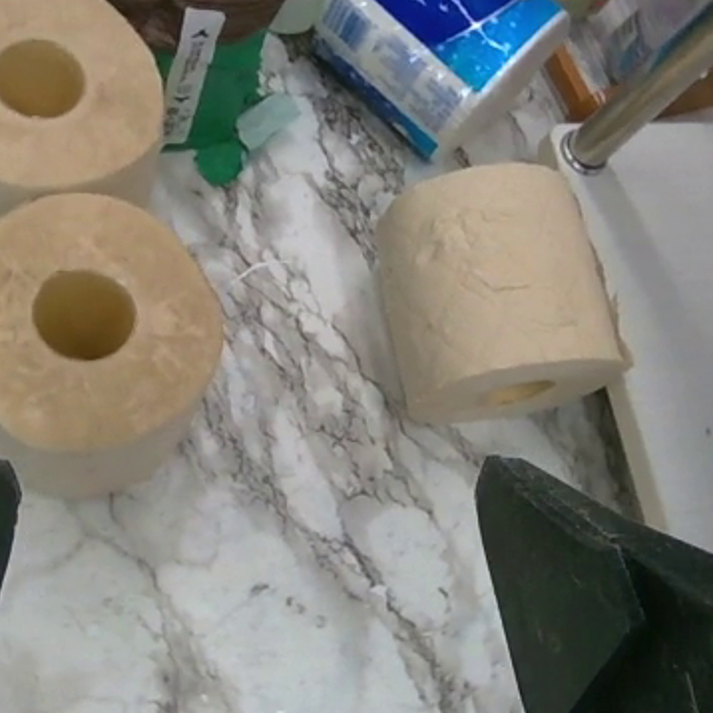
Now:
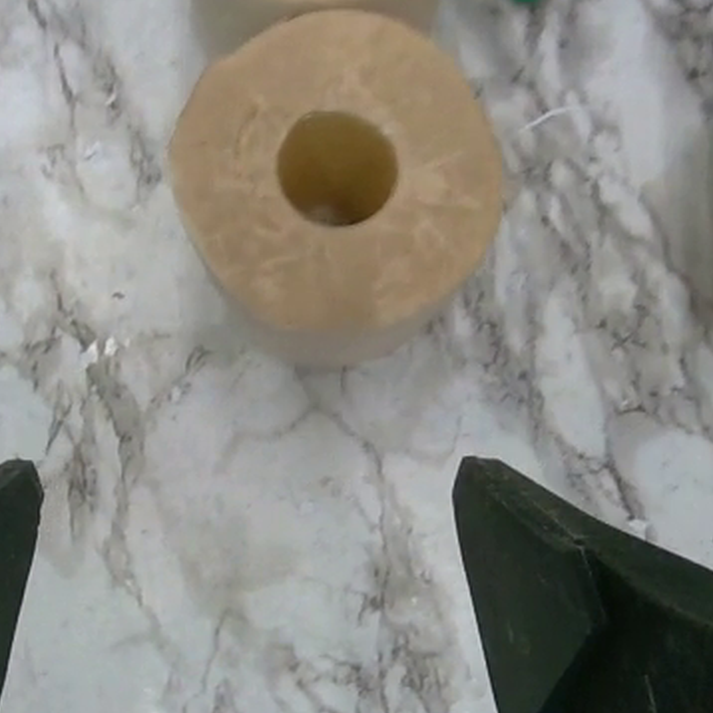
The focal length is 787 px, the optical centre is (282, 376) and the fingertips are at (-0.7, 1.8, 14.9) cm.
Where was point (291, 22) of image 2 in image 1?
[32, 204]
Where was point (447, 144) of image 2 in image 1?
[171, 288]
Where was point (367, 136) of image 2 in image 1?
[106, 288]
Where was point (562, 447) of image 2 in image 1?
[308, 534]
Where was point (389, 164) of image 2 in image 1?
[127, 308]
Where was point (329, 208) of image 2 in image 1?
[81, 351]
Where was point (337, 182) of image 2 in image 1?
[85, 331]
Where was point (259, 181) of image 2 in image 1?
[19, 329]
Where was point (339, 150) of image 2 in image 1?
[84, 302]
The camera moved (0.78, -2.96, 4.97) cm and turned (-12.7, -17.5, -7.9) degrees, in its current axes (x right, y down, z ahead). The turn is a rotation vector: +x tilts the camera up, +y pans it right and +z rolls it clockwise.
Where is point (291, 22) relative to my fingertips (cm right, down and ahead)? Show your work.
In image 1: (32, 204)
Lens distortion: small, but the parallax is too slight for a reliable depth
Depth: about 26.1 cm
Right of the camera = (x - centre x) * depth / focal length = (291 - 282) * 26.1 / 787 = 0.3 cm
Down from the camera = (y - centre y) * depth / focal length = (22 - 376) * 26.1 / 787 = -11.7 cm
From the fingertips = (right, down, depth) - fingertips = (0.3, -11.7, 26.1) - (-0.7, 1.8, 14.9) = (1.0, -13.5, 11.2) cm
Is that point where the fingertips would close? no
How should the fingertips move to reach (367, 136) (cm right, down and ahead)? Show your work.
In image 1: (106, 288)
Lens distortion: small
Without the rotation = (106, 288) rotated by (12.7, 17.5, 7.9) degrees = (374, 99)
Disparity in y = 99 - 136 = -37 px
Pixels from centre = 99 - 376 = -277 px
Depth = (focal length * move down - pixels from centre * move ahead) / disparity = (787 * (-2.96) - (-277) * 4.97) / (-37) = (-2329.52 - (-1376.69)) / (-37) = -952.83 / (-37) = 25.8 cm
Right of the camera = (x - centre x) * depth / focal length = (367 - 282) * 25.8 / 787 = 2.8 cm
Down from the camera = (y - centre y) * depth / focal length = (136 - 376) * 25.8 / 787 = -7.9 cm
From the fingertips = (right, down, depth) - fingertips = (2.8, -7.9, 25.8) - (-0.7, 1.8, 14.9) = (3.5, -9.7, 10.9) cm
Is that point where the fingertips would close? no
